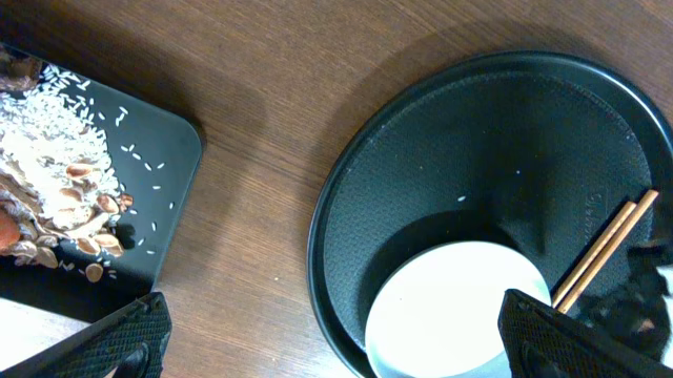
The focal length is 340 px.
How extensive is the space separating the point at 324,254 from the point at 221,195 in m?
0.11

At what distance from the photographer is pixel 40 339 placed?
316mm

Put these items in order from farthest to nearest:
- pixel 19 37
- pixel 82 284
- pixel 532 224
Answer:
pixel 532 224
pixel 82 284
pixel 19 37

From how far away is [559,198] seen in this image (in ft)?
1.08

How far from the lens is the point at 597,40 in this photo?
0.977 feet

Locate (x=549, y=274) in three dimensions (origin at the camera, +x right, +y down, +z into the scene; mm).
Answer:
(219, 88, 351)

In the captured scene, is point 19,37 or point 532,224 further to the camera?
point 532,224

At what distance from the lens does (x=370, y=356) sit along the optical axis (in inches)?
12.90

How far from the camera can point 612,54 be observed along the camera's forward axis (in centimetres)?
30.2

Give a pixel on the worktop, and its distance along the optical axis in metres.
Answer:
(262, 158), 0.295 metres

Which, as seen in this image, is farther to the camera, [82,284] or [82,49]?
[82,284]

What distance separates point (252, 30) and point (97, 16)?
11.6cm

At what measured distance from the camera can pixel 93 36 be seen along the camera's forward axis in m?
0.26

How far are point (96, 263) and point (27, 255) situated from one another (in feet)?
0.17

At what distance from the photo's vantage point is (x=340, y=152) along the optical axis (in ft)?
0.99

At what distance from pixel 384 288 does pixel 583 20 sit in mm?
292

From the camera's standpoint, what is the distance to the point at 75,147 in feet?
0.89

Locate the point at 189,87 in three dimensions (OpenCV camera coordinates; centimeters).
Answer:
(-12.0, -8.3, 27.5)
